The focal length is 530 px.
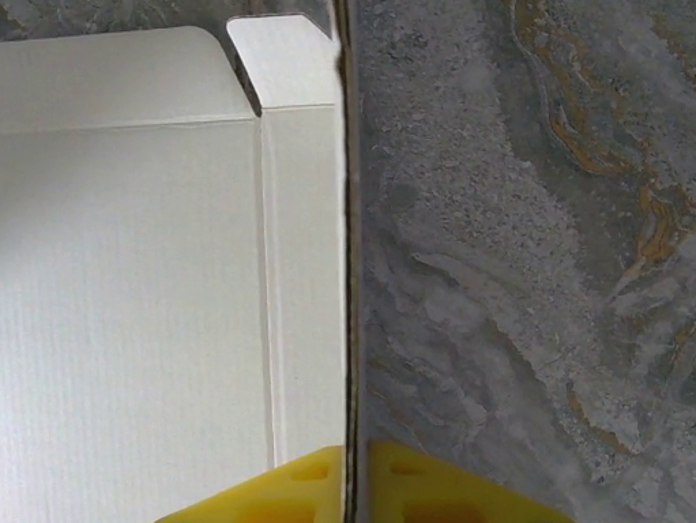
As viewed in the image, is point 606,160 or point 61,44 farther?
point 61,44

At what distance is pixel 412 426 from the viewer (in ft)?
0.72

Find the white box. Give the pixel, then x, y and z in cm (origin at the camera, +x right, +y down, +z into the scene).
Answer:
[121,296], at (-9.9, 1.5, 23.4)

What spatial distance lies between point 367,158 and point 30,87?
0.498ft

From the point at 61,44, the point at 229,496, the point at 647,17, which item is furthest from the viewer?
the point at 61,44

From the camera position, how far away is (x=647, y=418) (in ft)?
0.69

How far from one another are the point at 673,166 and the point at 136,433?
0.25 m

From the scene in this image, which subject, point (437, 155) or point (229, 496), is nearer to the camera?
point (229, 496)

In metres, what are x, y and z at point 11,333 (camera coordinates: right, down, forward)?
(-0.153, 0.033, 0.241)

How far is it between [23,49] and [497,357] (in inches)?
9.54

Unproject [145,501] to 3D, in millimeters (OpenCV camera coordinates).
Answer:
(-91, 108, 237)

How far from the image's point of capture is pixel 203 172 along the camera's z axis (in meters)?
0.23

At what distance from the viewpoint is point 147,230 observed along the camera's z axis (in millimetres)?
230

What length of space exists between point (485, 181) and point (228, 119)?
0.11m

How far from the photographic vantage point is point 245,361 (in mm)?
228

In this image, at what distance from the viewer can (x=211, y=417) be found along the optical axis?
23.1 cm

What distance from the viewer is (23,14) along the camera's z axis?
23.2cm

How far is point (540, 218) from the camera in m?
0.21
